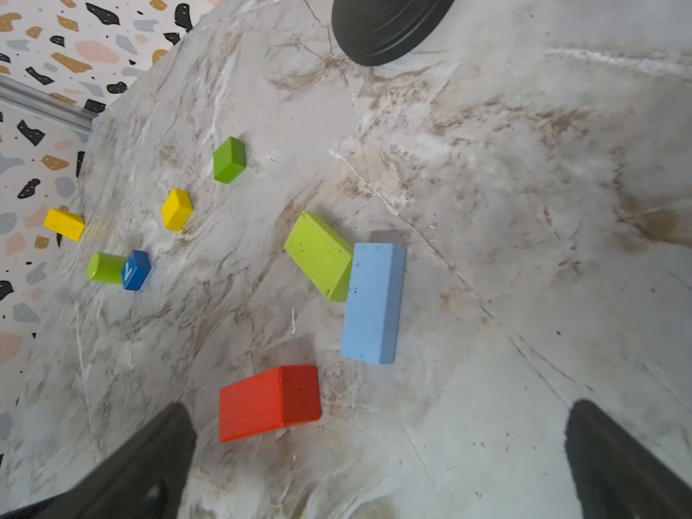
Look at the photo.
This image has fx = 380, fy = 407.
Relative to the gripper, the lime green wooden block near column 318, row 250 is on the left.
The approach depth from the fingertips to the lime green wooden block near column 318, row 250 is about 0.147 metres.
Along the tool axis, the light blue brick near column 371, row 318 sits beyond the tool tip by 0.098 metres.
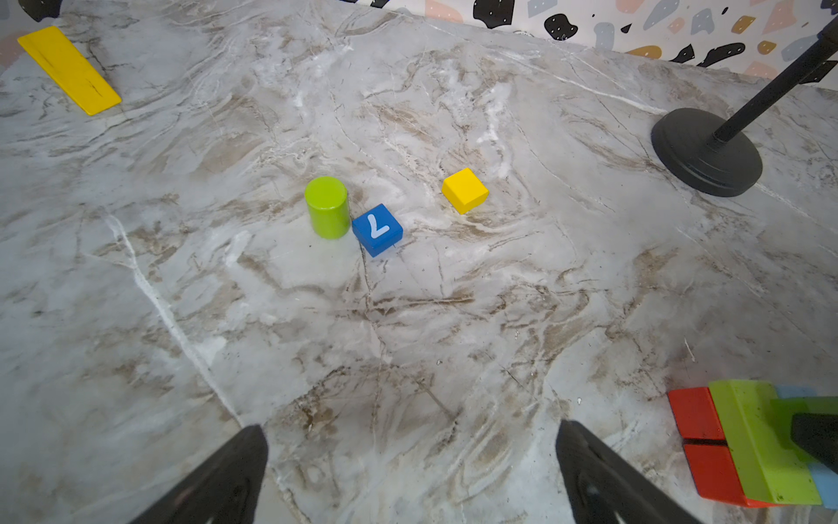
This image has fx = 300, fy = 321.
Relative to the gripper, the yellow block near column 71, row 73 is on the left.
The approach depth from the fingertips to the lime cylinder near column 327, row 197 is about 0.152 metres.
Along the tool axis, the yellow wooden cube near column 464, row 190 sits beyond the tool tip by 0.201 metres.
